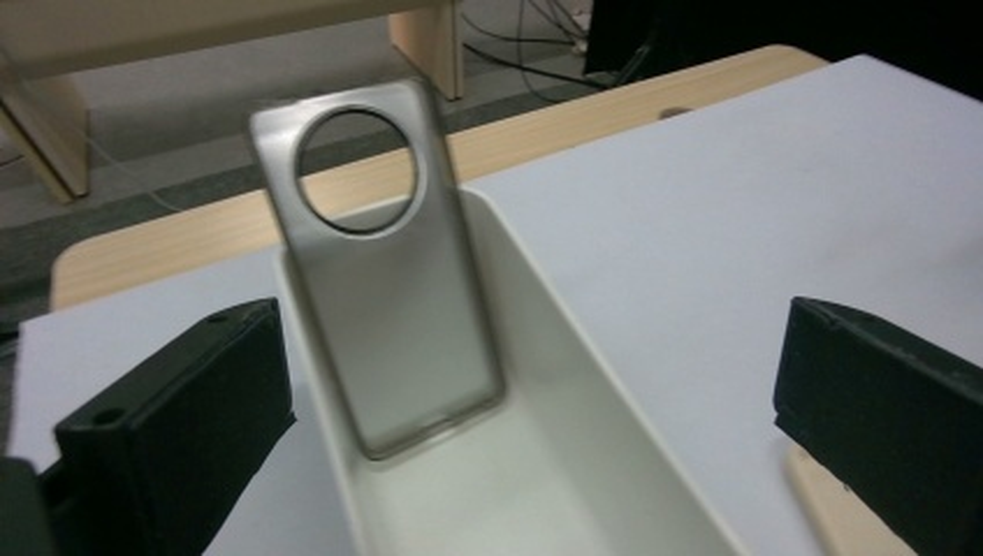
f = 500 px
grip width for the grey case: 7.4 centimetres
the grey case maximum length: 16.2 centimetres
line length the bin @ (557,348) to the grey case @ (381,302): 8.2 centimetres
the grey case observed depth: 22.7 centimetres
